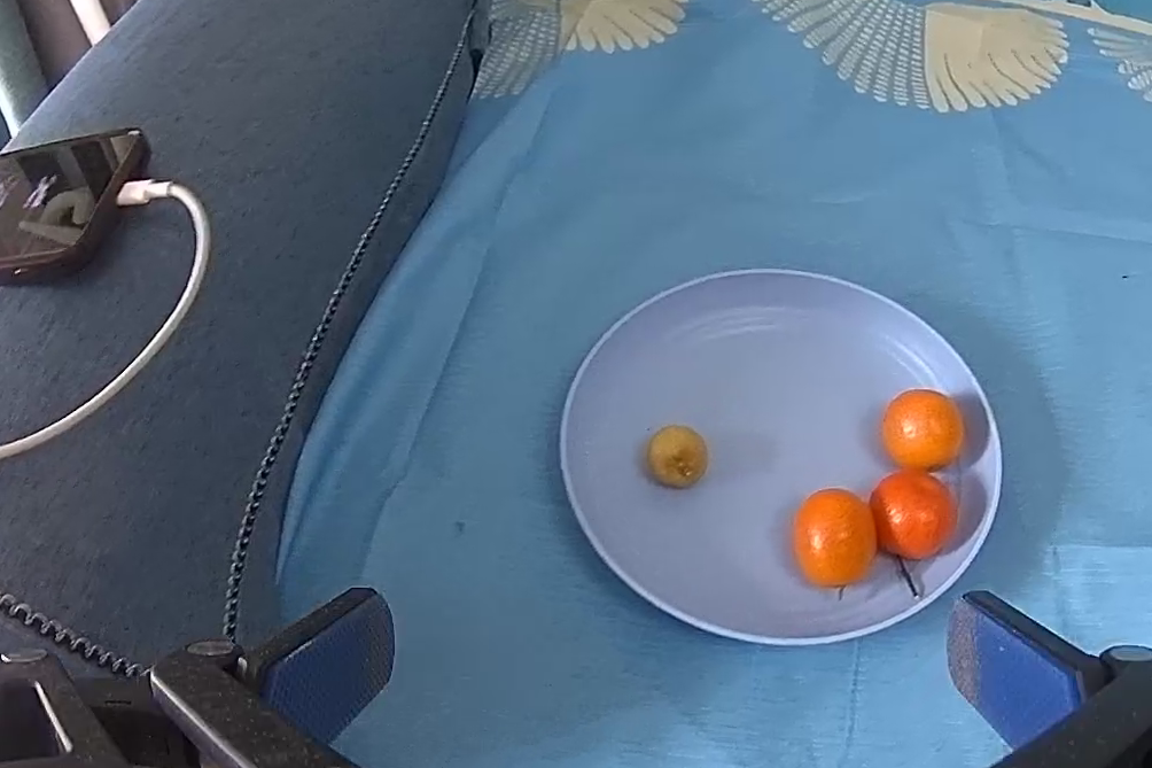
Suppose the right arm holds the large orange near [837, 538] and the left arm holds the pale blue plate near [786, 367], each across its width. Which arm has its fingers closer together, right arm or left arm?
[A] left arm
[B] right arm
B

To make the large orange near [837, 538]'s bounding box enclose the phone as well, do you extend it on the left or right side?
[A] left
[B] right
A

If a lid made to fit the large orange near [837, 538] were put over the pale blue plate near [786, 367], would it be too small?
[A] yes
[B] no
A

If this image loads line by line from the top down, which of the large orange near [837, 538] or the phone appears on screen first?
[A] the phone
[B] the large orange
A

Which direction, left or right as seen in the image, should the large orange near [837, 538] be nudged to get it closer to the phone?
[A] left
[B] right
A

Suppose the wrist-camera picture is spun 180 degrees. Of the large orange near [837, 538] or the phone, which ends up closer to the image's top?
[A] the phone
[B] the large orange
B

